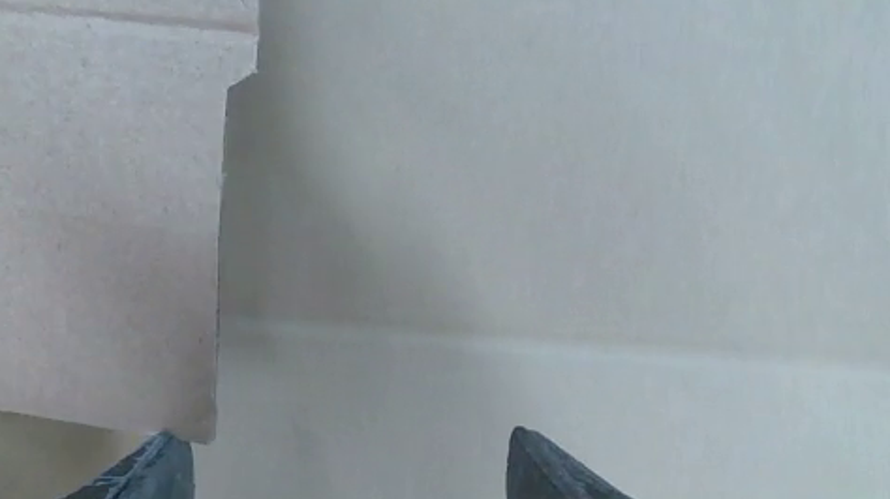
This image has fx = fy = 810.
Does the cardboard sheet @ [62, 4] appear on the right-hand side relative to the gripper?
Nope
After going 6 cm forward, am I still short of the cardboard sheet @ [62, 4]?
Nope
